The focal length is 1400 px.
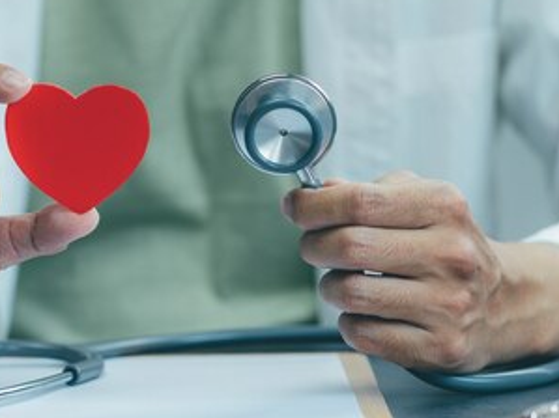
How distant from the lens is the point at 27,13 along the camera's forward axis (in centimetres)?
164

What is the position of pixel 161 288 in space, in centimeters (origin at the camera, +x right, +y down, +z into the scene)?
(-14, 9, 164)

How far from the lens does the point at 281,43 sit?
5.53ft

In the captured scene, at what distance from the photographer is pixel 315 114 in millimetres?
916

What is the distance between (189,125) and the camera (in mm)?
1667

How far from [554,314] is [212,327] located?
55cm

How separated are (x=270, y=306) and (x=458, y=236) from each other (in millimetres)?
596

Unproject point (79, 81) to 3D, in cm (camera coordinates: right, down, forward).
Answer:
(-24, -15, 167)

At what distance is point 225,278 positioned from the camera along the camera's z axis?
1.65 m

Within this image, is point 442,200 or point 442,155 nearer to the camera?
point 442,200

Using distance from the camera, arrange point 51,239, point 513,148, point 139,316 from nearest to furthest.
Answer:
point 51,239 < point 139,316 < point 513,148

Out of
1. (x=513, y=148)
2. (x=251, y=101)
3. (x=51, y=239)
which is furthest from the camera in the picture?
(x=513, y=148)

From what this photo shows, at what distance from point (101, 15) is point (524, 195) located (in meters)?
0.94

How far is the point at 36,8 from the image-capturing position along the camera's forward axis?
1.65 m

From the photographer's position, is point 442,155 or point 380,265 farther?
point 442,155

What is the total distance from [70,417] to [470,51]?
90 centimetres

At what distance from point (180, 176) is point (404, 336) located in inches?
25.8

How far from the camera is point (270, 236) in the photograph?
1654 millimetres

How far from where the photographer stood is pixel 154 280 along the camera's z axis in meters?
1.64

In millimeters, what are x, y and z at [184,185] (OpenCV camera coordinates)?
(-112, -27, 1646)

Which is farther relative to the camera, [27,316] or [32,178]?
[27,316]

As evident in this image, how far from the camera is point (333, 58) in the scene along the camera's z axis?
1627mm

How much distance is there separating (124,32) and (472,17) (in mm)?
416
